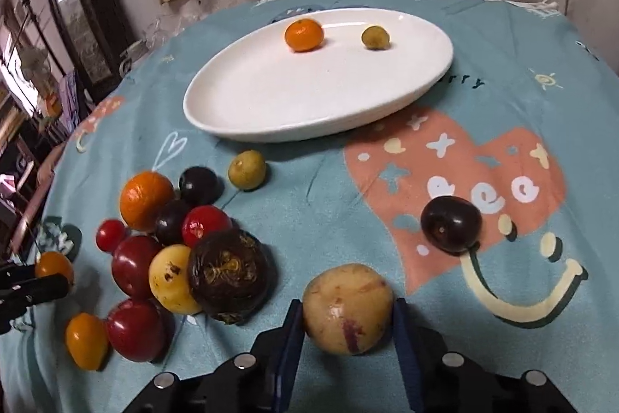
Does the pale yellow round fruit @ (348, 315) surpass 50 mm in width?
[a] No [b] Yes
a
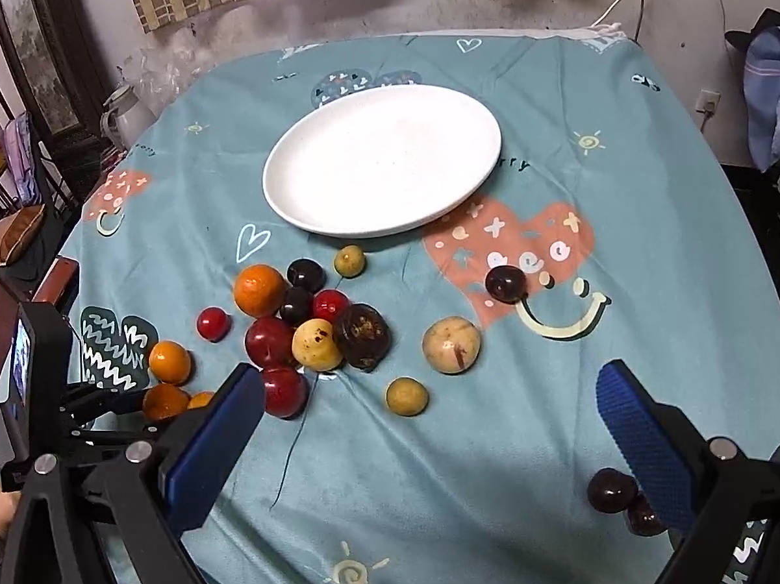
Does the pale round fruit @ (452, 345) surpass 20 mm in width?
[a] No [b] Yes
b
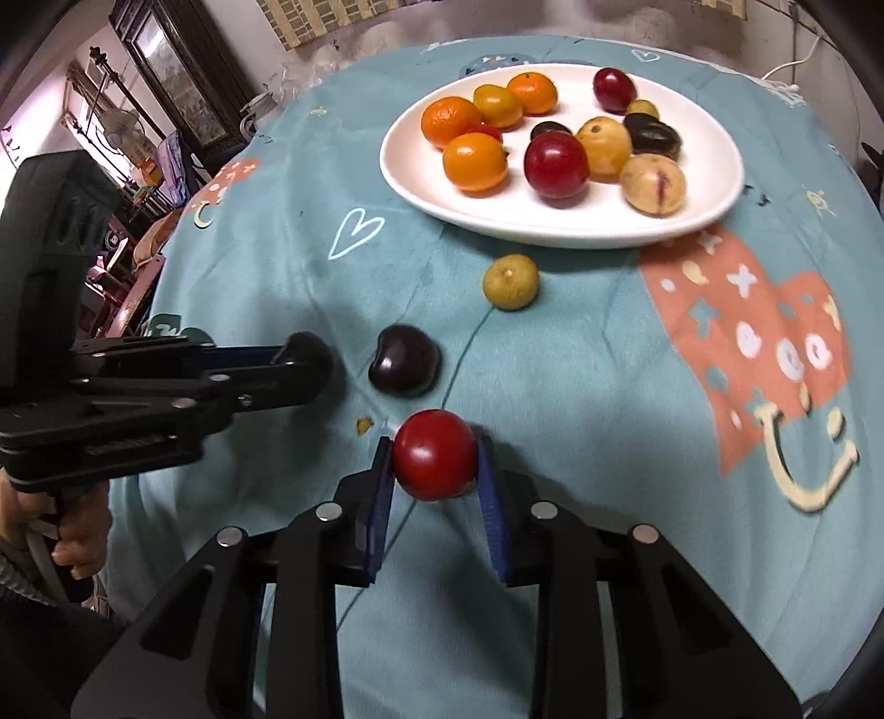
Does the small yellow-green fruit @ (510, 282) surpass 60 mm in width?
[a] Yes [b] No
b
